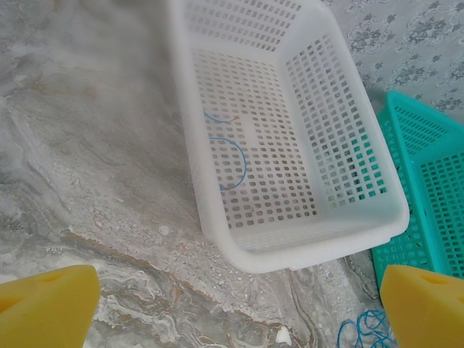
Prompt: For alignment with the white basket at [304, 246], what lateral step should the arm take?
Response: 0.056 m right

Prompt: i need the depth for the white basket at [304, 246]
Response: about 0.241 m

